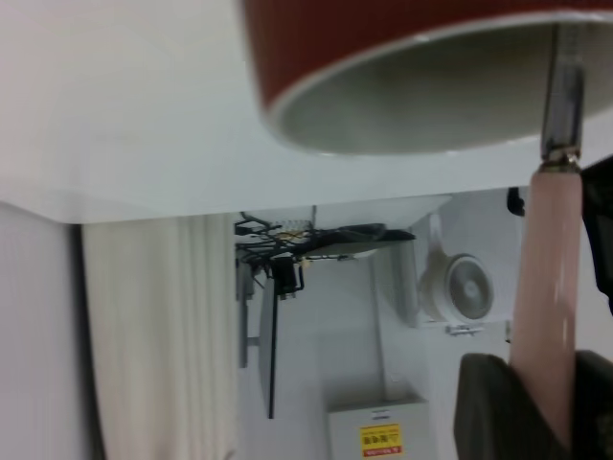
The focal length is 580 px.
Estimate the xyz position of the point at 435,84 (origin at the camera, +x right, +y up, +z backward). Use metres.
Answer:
(0.035, 0.039, -0.153)

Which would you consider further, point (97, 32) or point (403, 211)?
point (403, 211)

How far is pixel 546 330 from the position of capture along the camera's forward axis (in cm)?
10.9

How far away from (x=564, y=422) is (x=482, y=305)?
78.66 inches

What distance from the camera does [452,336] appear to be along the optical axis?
2.312 metres

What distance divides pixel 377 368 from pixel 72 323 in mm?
1723

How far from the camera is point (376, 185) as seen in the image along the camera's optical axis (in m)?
0.601

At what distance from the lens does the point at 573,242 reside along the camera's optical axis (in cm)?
11.1

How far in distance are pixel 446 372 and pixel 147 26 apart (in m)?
2.227

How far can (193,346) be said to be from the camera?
0.710 metres

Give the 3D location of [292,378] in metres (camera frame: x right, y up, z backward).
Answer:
(-0.034, -0.543, -2.214)

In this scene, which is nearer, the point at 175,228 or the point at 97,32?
the point at 97,32

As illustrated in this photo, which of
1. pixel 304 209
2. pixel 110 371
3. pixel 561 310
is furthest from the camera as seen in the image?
pixel 304 209

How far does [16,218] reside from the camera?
0.576 metres

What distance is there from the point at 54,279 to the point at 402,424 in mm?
1833

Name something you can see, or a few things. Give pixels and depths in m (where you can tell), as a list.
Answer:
- pink spoon [546,279]: 0.110 m
- red cup [383,57]

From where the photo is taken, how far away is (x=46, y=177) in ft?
1.558

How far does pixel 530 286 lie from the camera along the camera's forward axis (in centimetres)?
11.2
